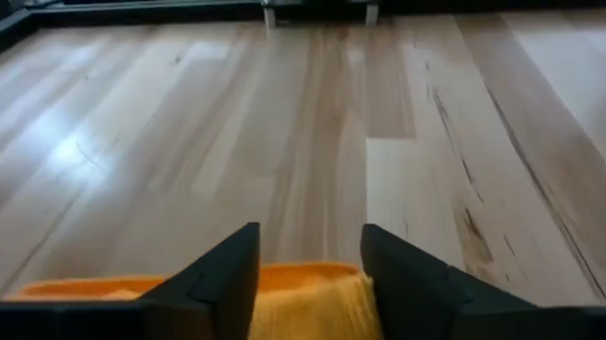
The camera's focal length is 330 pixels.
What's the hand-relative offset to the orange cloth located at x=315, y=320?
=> 0.0 inches left, 0.8 inches down, 0.6 inches back
